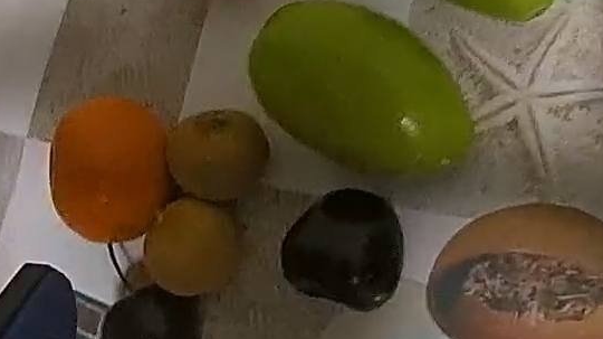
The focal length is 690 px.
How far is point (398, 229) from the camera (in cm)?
15.8
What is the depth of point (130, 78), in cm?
21.7
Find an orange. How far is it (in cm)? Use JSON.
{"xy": [105, 166], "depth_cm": 17.0}
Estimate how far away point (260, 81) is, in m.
0.166
